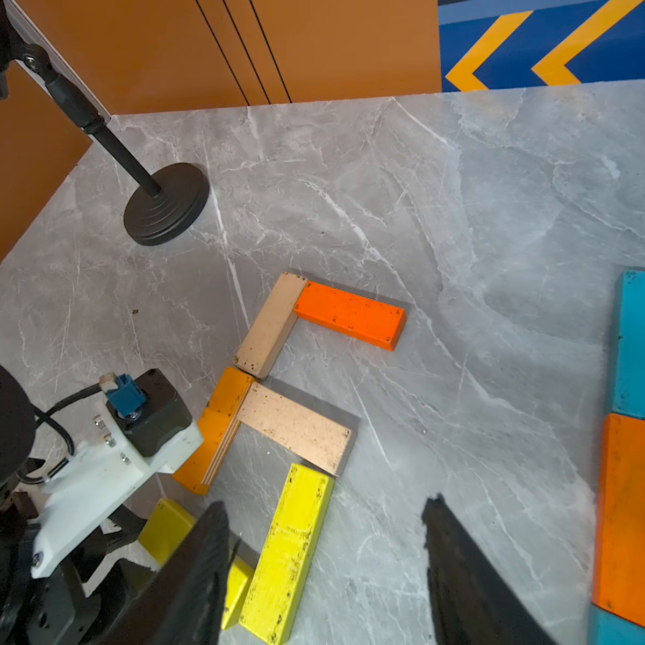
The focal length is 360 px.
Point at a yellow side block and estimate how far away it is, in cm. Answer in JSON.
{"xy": [288, 550], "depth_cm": 22.4}
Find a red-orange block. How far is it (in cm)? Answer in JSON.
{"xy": [350, 315], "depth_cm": 28.4}
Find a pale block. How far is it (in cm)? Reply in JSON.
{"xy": [269, 327], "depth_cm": 30.4}
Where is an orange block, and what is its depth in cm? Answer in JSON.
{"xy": [216, 429], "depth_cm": 27.7}
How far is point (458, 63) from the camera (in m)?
0.376
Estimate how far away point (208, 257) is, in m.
0.390
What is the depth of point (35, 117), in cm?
57.5
